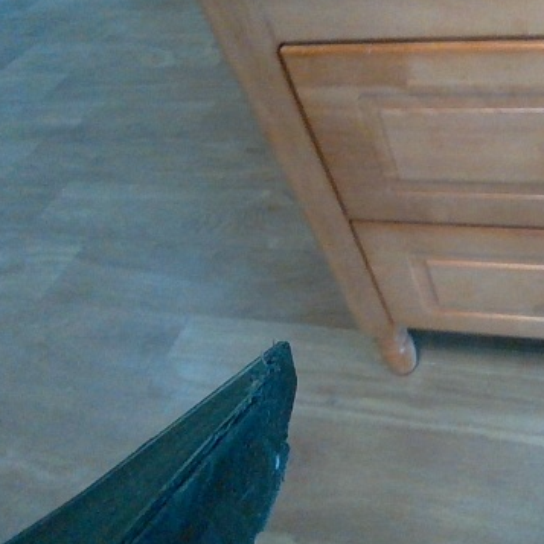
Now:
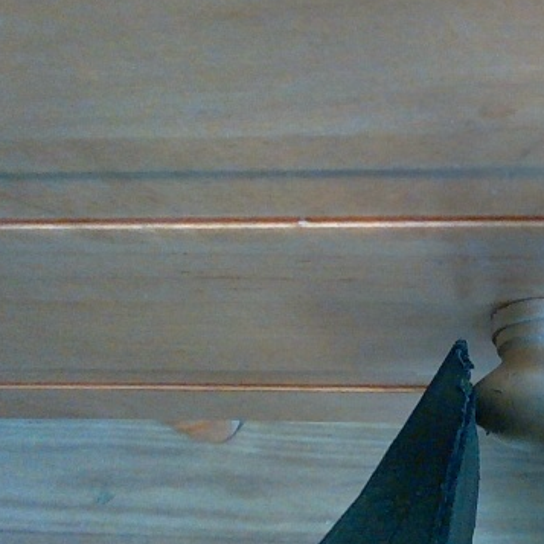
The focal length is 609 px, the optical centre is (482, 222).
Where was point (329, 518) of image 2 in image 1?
[468, 423]
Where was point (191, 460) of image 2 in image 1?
[384, 384]
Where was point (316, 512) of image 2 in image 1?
[462, 421]
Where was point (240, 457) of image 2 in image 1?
[414, 385]
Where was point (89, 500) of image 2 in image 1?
[322, 401]
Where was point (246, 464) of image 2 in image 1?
[418, 389]
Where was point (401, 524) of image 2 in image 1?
on the gripper
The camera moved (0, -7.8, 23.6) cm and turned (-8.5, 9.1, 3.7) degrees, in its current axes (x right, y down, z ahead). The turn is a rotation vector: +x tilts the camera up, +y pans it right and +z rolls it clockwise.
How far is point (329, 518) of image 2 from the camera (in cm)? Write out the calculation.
Match in image 1: (468, 423)
Lens distortion: small
Corrected for the turn = (468, 423) rotated by (8.5, -9.1, -3.7) degrees = (382, 332)
Parallax in y = 332 - 518 = -186 px
Pixels from centre = 332 - 222 = 110 px
Depth = (focal length · move down - pixels from centre · move ahead) / parallax = (609 · (-7.8) - 110 · 23.6) / (-186) = (-4750.2 - 2596) / (-186) = -7346.2 / (-186) = 39.5 cm
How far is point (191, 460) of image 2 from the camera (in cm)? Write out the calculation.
Match in image 1: (384, 384)
Lens distortion: small
Corrected for the turn = (384, 384) rotated by (8.5, -9.1, -3.7) degrees = (294, 303)
Parallax in y = 303 - 460 = -157 px
Pixels from centre = 303 - 222 = 81 px
Depth = (focal length · move down - pixels from centre · move ahead) / parallax = (609 · (-7.8) - 81 · 23.6) / (-157) = (-4750.2 - 1911.6) / (-157) = -6661.8 / (-157) = 42.4 cm
